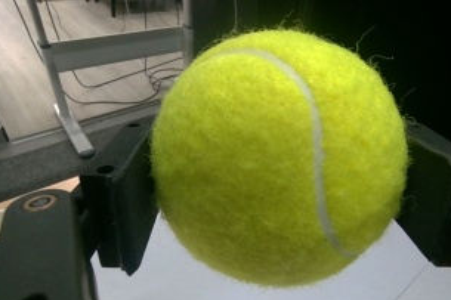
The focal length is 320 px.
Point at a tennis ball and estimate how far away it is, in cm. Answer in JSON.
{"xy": [278, 141], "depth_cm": 7.2}
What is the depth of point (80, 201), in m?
0.08
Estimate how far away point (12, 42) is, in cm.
247.5
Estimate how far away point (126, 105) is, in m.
1.89
